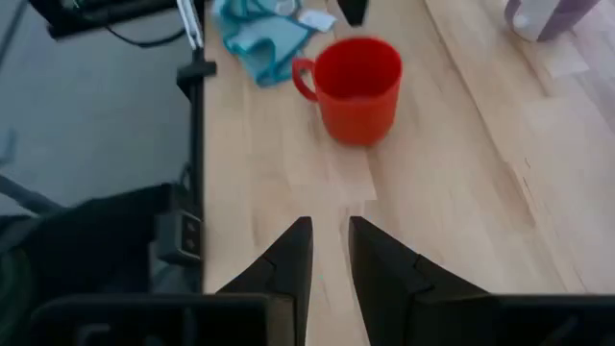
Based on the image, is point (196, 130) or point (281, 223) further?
point (196, 130)

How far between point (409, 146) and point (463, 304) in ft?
1.08

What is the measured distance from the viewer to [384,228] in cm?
32.2

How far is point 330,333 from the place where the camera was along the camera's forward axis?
290mm

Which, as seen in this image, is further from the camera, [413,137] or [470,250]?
[413,137]

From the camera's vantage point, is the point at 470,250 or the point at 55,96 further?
the point at 55,96

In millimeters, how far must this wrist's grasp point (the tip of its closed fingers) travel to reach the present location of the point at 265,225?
244

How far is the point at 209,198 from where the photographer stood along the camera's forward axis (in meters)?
0.37

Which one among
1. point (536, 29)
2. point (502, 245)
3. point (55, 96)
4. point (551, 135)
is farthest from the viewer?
point (55, 96)

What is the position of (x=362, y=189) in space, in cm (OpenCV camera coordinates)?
(6.3, 1.6, 34.3)

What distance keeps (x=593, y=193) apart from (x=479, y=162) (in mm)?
105

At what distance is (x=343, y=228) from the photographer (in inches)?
12.97

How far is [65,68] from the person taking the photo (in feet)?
5.56

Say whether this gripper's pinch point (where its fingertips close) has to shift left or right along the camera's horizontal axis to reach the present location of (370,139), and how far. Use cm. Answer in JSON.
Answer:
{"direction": "right", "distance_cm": 6.1}

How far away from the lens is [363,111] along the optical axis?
0.969ft

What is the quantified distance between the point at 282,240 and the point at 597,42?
1.606 ft

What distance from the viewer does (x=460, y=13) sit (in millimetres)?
424

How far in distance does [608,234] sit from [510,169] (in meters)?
0.10

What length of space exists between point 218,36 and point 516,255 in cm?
48.5

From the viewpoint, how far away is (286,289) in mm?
62

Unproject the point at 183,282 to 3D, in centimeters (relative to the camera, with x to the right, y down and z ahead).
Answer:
(-13.0, 11.4, 33.1)

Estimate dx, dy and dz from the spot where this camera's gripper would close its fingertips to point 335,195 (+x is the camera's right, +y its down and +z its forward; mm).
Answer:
(23, 4, 236)

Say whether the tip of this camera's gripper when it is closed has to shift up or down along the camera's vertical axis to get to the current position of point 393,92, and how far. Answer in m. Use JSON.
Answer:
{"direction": "up", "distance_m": 0.095}

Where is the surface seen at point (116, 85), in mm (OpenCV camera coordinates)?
(-953, -455, 1564)

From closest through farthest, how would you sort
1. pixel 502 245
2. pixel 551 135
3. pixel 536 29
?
pixel 502 245 < pixel 551 135 < pixel 536 29

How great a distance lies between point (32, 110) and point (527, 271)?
214.4 centimetres

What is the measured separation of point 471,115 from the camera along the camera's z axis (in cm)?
35.8
